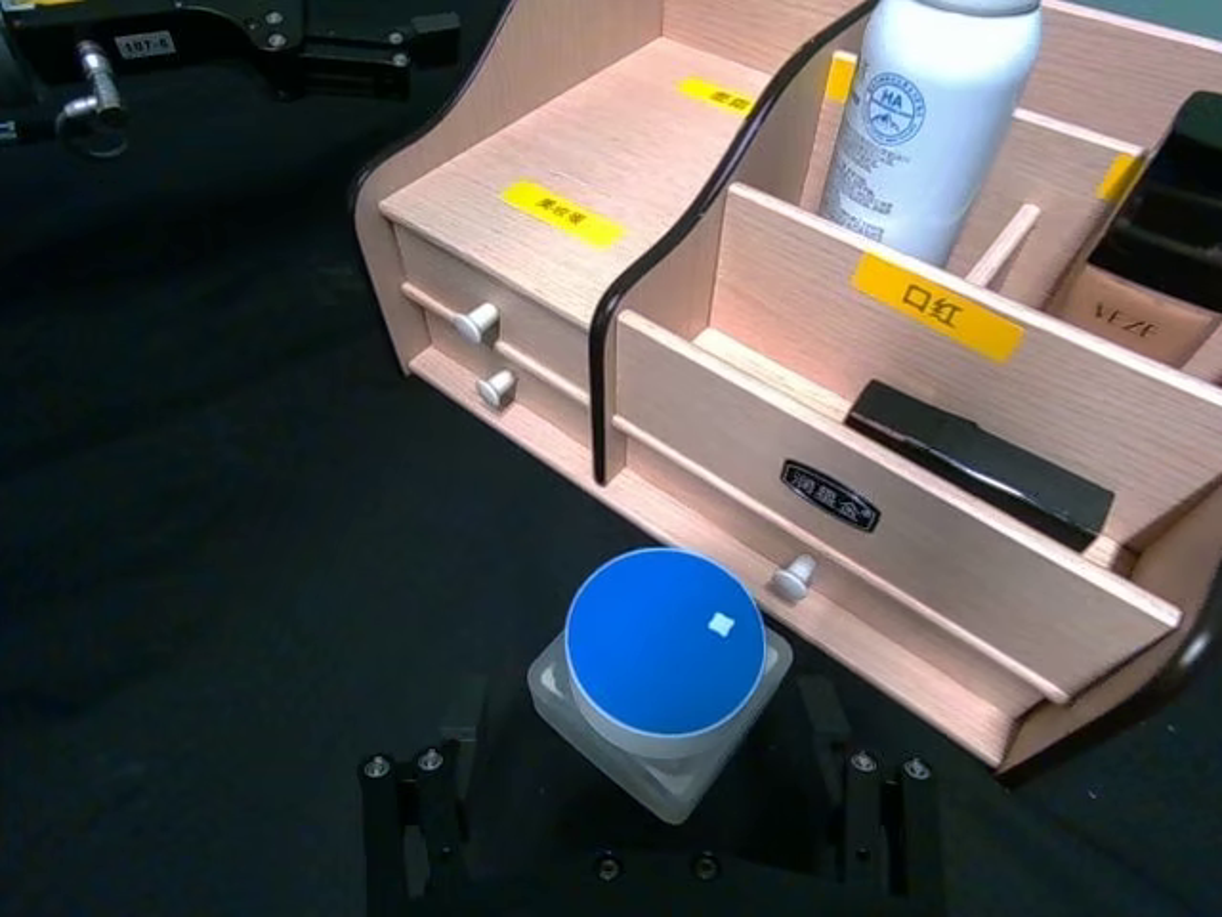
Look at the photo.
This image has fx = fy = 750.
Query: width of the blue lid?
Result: 2.0 inches
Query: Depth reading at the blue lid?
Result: 7.9 inches
